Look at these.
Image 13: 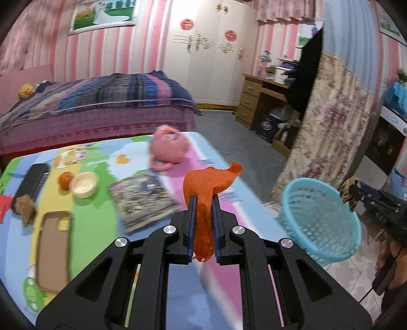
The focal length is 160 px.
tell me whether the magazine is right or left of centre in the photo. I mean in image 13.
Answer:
left
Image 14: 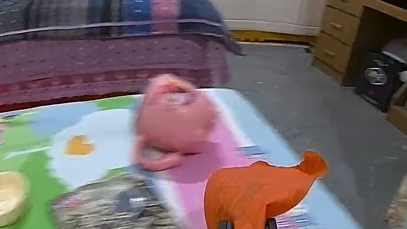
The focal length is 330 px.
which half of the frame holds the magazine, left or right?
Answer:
left
